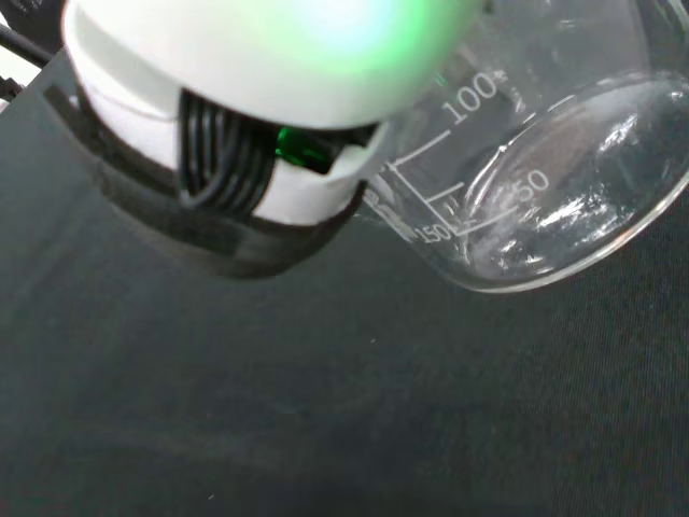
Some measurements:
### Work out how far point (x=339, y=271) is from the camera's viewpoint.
Looking through the camera, point (x=339, y=271) is about 25.4 centimetres away.

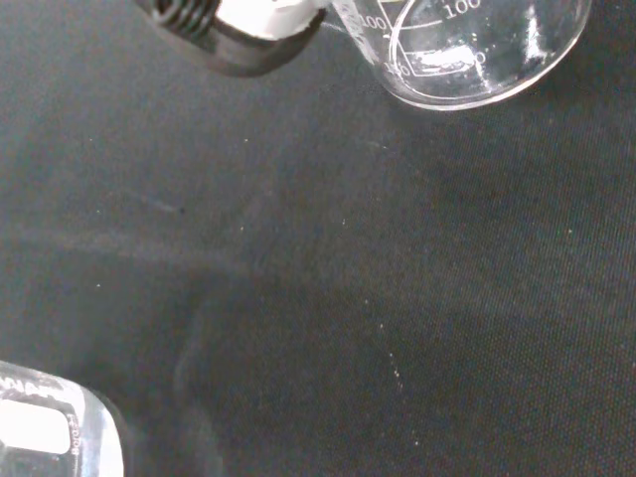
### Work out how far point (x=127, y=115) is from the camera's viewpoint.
Looking through the camera, point (x=127, y=115) is about 24.6 centimetres away.

